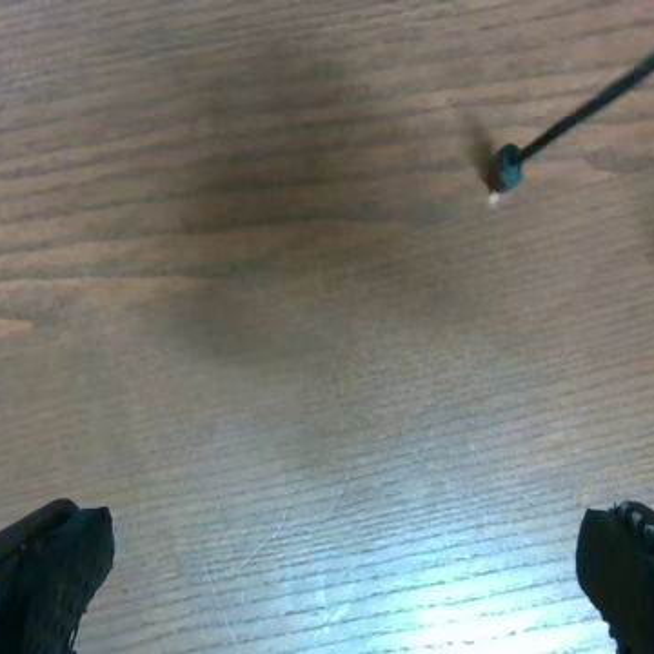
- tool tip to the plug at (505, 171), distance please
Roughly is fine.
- 0.19 meters
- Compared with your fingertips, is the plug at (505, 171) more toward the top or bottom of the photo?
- top
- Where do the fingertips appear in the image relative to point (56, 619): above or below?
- above
